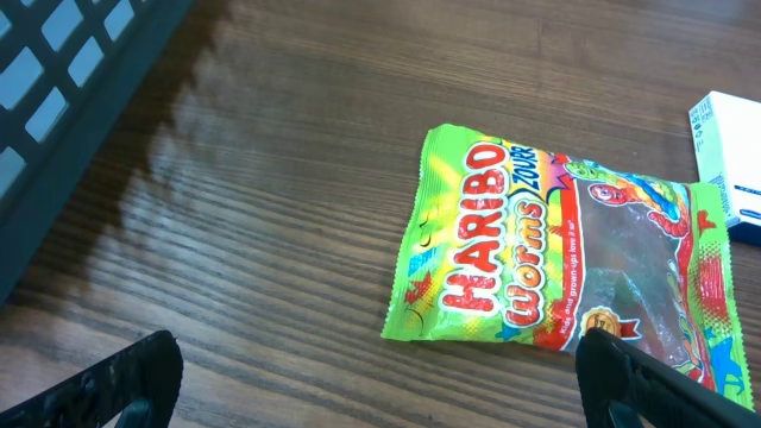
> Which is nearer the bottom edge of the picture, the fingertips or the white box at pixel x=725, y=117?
The fingertips are closer to the bottom edge than the white box at pixel x=725, y=117.
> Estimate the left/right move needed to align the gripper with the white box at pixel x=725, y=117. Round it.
Best guess: 23 cm to the right.
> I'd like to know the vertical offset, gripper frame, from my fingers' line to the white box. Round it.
A correction of 2 cm up.
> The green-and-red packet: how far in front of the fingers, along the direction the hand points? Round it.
Still 9 cm.
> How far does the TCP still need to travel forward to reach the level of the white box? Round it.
19 cm along the approach axis.
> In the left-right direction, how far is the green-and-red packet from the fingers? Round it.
It's 9 cm to the right.
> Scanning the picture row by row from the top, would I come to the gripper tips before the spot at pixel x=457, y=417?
Yes.
